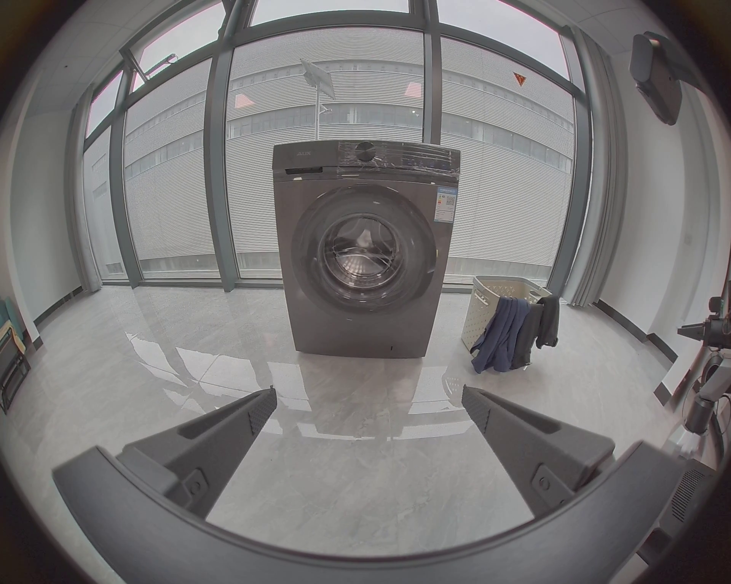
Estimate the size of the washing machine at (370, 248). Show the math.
True size: about 57.6 cm
Edges: (278, 246), (448, 251)
Size in the image = sqrt((448 - 278)^2 + (251 - 246)^2) = 170 px
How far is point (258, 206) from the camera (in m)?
1.260
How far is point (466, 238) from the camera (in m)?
1.385
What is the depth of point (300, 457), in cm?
46.1
